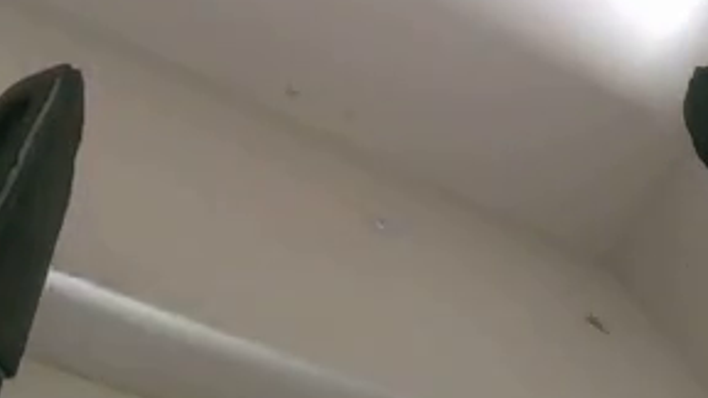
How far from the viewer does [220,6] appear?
0.840 ft

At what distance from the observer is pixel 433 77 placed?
27.1 cm

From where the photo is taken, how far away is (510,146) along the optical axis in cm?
28.3

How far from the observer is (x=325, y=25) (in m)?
0.260

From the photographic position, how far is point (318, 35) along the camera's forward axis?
0.262 m

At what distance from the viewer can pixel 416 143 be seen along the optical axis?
0.282 metres

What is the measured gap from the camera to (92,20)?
254mm

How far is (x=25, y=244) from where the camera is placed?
9.7 centimetres

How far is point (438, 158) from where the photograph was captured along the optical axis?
0.285 meters
